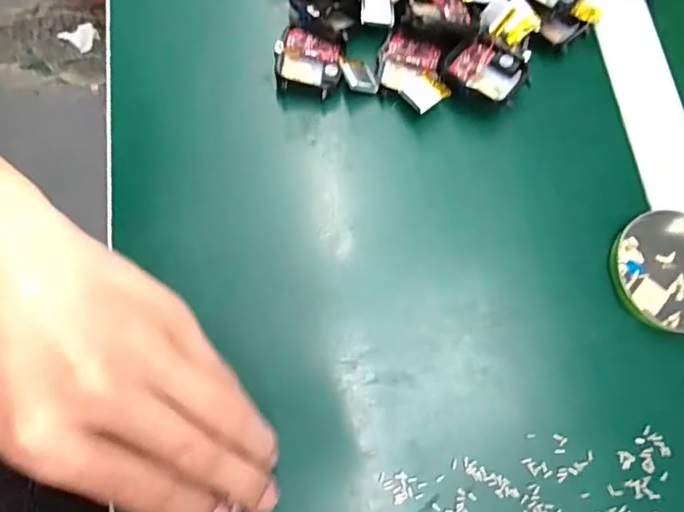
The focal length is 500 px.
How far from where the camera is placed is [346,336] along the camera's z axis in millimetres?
257

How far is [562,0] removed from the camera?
0.292 metres

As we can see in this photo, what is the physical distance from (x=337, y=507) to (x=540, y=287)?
15.1 cm

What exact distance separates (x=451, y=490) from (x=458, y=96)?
8.10 inches

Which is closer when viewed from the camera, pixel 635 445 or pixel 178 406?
pixel 178 406

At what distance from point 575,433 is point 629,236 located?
0.368ft

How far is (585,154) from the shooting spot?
11.17 inches

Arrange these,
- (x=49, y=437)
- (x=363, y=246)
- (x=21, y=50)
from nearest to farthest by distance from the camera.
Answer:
(x=49, y=437) → (x=363, y=246) → (x=21, y=50)

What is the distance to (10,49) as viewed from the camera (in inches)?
43.61

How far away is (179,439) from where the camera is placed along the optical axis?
18.4 cm

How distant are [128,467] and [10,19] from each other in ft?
4.281

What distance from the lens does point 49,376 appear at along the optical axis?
168 millimetres

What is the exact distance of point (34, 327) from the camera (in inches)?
6.93

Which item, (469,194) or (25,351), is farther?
(469,194)

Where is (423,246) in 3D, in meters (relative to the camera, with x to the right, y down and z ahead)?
(0.044, -0.005, 0.267)

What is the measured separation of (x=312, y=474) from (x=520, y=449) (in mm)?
102

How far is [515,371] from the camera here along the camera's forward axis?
255 millimetres

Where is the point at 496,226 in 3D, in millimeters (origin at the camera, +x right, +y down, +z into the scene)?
(84, -16, 269)

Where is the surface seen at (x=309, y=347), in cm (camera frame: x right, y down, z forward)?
(-1.6, 4.7, 25.7)

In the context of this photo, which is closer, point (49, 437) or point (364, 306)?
point (49, 437)

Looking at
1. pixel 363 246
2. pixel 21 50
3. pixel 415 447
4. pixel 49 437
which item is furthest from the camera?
pixel 21 50

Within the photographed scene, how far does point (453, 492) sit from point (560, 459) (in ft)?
0.183

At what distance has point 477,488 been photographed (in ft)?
0.781
